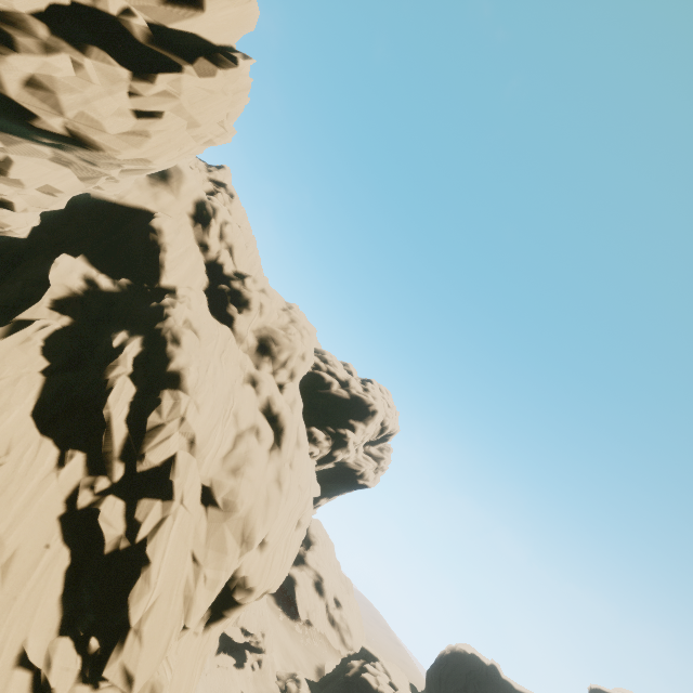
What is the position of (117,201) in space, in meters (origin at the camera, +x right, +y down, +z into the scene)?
(-17.86, -11.27, 27.02)

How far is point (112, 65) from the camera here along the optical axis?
37.3ft

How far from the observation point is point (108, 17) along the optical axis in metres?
11.9

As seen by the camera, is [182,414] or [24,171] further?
[182,414]

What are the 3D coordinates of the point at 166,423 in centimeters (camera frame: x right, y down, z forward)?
(-1004, 431, 1930)

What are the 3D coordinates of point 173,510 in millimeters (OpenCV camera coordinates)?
(-9128, 8670, 18312)

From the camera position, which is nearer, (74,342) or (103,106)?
(103,106)

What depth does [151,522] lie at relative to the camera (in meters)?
17.3

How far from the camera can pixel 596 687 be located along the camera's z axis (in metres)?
64.0

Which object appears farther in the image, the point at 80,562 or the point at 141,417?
the point at 141,417

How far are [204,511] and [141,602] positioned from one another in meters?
5.06

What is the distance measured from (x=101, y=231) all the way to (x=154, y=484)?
1884 centimetres

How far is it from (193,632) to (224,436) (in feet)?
37.9

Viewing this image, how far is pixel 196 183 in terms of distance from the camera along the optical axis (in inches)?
1304

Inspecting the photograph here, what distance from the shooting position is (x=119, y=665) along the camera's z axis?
44.9 ft

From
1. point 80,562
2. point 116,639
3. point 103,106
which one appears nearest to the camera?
point 103,106

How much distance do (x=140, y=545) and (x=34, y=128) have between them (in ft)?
57.3

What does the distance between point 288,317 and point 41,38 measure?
28006 mm

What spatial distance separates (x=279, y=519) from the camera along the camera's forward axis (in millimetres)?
24328

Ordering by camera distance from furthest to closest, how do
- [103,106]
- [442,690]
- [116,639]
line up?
[442,690] → [116,639] → [103,106]

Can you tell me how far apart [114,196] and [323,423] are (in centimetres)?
3199

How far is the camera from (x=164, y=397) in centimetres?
1981

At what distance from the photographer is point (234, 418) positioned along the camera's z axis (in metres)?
24.3
